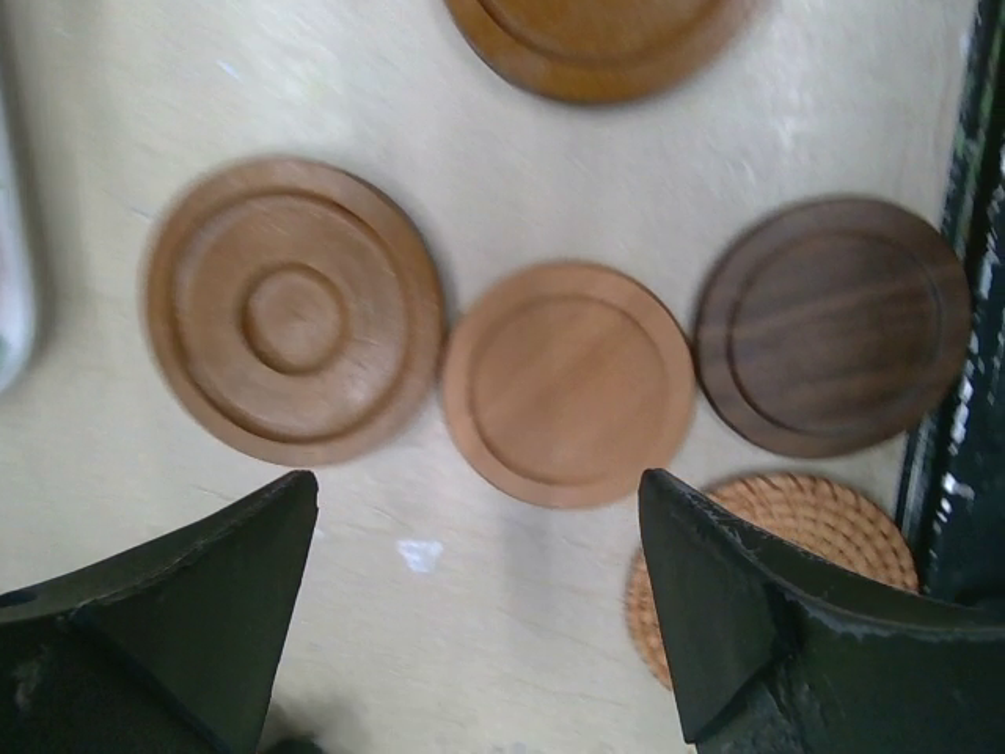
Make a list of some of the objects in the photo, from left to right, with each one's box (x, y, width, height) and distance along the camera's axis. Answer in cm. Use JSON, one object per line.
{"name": "white plastic tray", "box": [0, 71, 36, 320], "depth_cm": 22.9}
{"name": "brown wooden coaster", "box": [146, 159, 298, 308], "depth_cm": 21.8}
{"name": "brown wooden coaster", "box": [443, 262, 253, 245], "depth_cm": 21.5}
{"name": "brown wooden coaster", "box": [446, 0, 314, 104], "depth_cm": 18.7}
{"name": "woven wicker coaster", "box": [625, 474, 294, 214], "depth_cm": 22.1}
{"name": "brown wooden coaster", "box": [696, 199, 274, 258], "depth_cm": 20.4}

